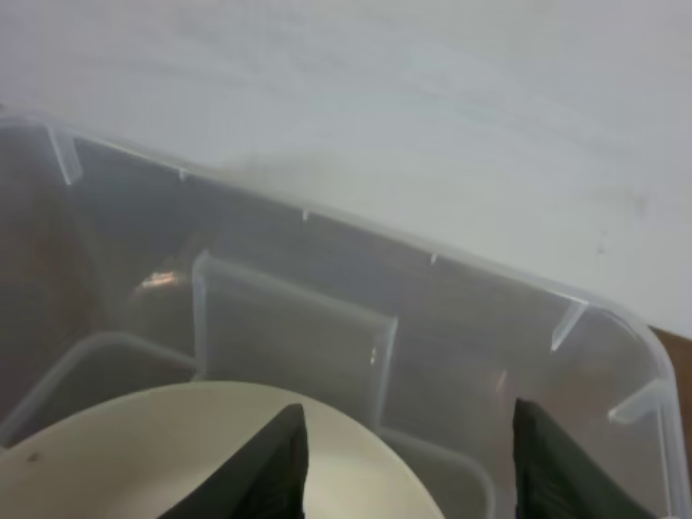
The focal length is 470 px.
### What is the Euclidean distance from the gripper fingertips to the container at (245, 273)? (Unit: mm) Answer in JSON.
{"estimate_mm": 131}

